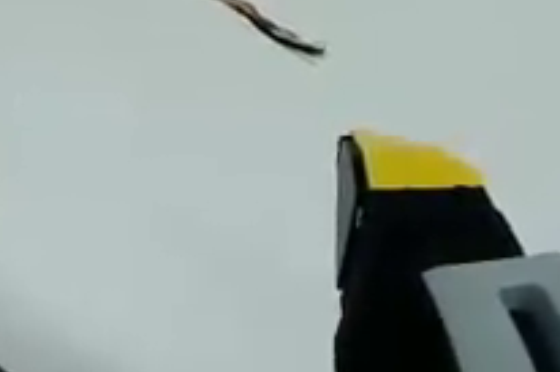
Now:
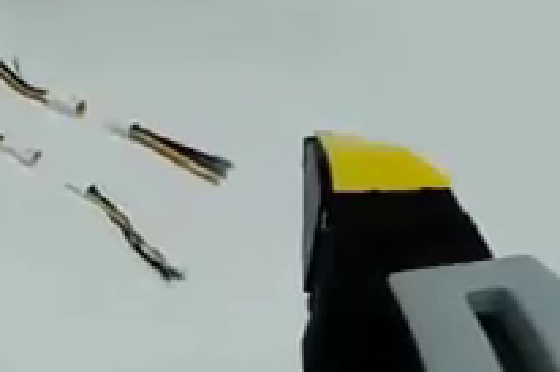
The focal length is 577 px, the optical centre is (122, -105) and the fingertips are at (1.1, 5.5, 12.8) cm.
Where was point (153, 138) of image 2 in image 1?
out of view
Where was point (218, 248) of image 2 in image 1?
[353, 23]
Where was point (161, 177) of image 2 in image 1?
out of view
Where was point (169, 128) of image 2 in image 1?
out of view
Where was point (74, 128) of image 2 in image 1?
out of view
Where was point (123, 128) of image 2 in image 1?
out of view
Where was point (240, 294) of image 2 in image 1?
[382, 64]
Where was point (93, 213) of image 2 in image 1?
[210, 4]
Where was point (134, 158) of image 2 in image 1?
out of view
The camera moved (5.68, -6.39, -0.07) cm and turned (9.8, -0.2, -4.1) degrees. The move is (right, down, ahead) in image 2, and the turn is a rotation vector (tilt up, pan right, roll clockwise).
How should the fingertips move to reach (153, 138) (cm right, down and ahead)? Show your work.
In image 1: out of view, so can't triangulate
Estimated depth ≈ 32.5 cm
Right of the camera ≈ 1.8 cm
Down from the camera ≈ 14.6 cm
From the fingertips = (right, down, depth) − fingertips = (1.8, 14.6, 32.5) − (1.1, 5.5, 12.8) = (0.7, 9.1, 19.7) cm
Would closing now pinch that exact spot? no
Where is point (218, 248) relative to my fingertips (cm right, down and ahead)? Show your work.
In image 1: (353, 23)
Lens distortion: significant, but it mostly cancels in the depth
Without the rotation = (353, 23) rotated by (-9.8, 0.2, 4.1) degrees = (355, 150)
Parallax in x = 355 − 218 = 137 px
Pixels from centre = 355 − 122 = 233 px
Depth = (focal length × move right − pixels from centre × move ahead) ÷ parallax = (577 × 5.68 − 233 × (-0.07)) ÷ 137 = (3277.36 − (-16.31)) ÷ 137 = 3293.67 ÷ 137 = 24.0 cm
Right of the camera ≈ 4.7 cm
Down from the camera ≈ 17.2 cm
From the fingertips = (right, down, depth) − fingertips = (4.7, 17.2, 24.0) − (1.1, 5.5, 12.8) = (3.6, 11.7, 11.2) cm
Would closing now pinch that exact spot? no
